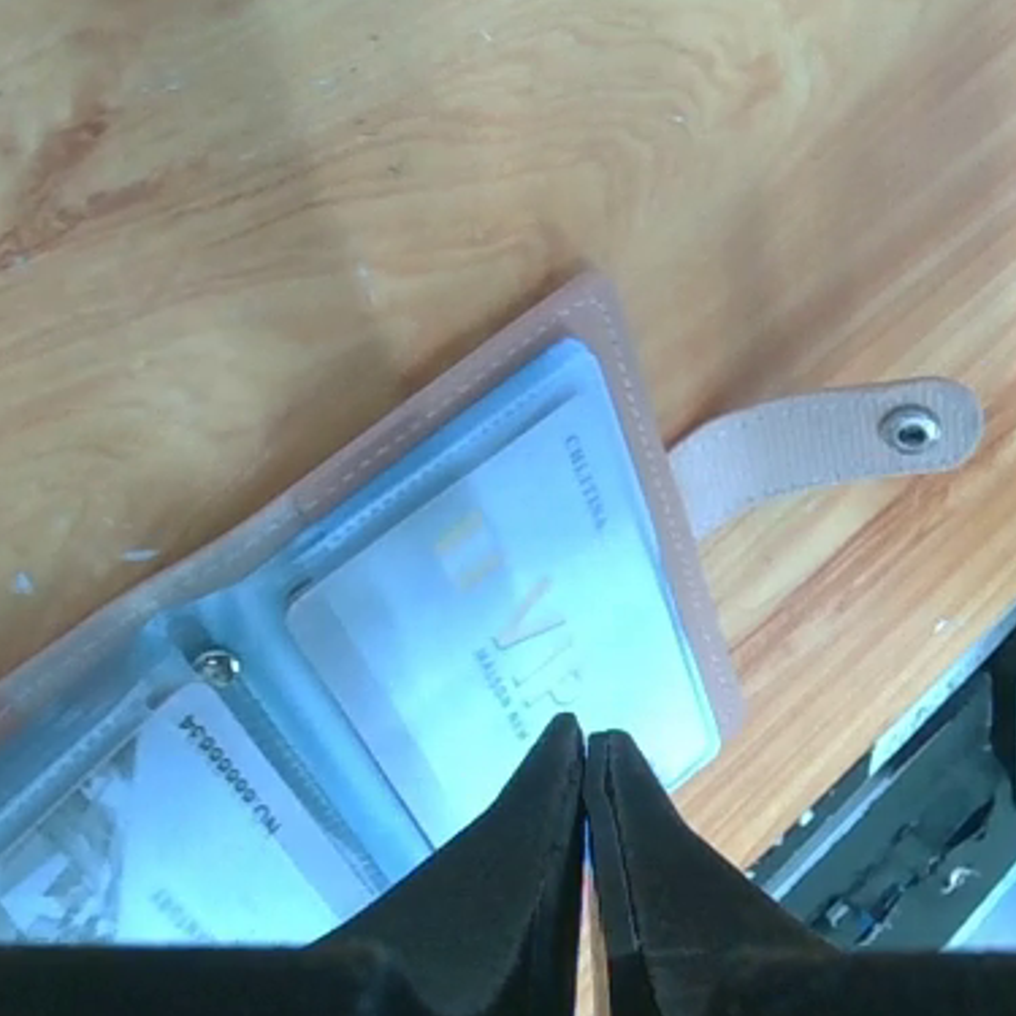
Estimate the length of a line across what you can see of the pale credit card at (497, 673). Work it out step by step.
Physical span ≈ 5.5 cm
Opposite edges: (374, 757), (657, 566)
Span in pixels = √((657 - 374)² + (757 - 566)²) = 341 px
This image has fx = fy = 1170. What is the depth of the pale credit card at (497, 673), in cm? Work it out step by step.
Distance from the camera = focal length × physical span / span in pixels = 1170 × 5.5 / 341 = 18.9 cm
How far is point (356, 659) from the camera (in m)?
0.163
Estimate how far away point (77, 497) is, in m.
0.139
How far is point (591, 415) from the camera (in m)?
0.170
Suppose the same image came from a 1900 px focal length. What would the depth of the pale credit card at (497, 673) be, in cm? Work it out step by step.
Distance from the camera = focal length × physical span / span in pixels = 1900 × 5.5 / 341 = 30.6 cm
